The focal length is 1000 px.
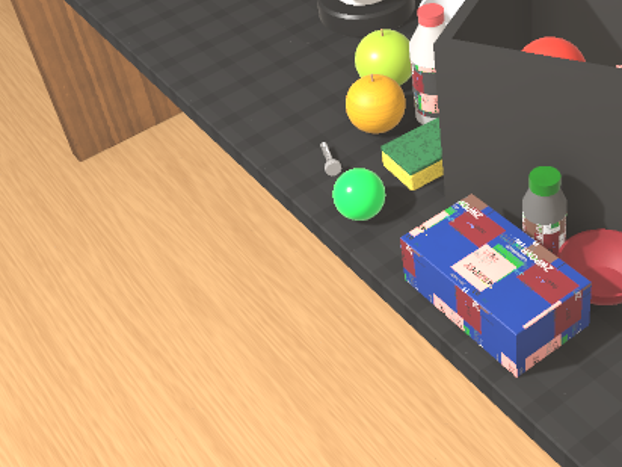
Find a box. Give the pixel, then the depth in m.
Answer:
(495,283), 0.926 m

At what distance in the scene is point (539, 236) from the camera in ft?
3.209

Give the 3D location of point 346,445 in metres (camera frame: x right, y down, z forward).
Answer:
(0.070, 0.417, 1.981)

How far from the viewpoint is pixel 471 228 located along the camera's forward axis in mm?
982

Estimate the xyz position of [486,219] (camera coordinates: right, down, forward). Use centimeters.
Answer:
(17.5, -1.4, 98.8)

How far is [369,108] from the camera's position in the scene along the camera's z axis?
1166mm

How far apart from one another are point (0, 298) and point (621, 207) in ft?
5.907

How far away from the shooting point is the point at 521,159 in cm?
98.9

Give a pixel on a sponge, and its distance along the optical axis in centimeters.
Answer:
(415, 156), 112.5 centimeters

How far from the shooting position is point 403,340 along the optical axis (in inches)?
84.47

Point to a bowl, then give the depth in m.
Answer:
[609, 263], 0.996 m

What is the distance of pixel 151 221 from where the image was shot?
2547mm

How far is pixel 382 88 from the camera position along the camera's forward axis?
1.168 meters

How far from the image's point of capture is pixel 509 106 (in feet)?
3.118
